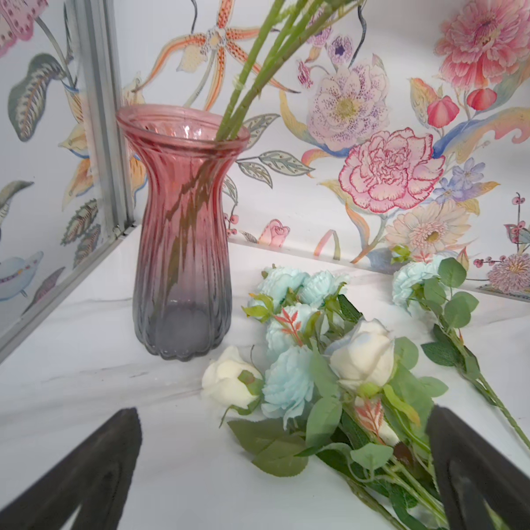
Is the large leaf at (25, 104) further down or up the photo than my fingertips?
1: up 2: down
1

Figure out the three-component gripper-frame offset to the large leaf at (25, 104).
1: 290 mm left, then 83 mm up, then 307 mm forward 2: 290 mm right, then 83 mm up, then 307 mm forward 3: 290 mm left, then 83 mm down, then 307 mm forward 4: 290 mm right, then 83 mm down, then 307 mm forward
1

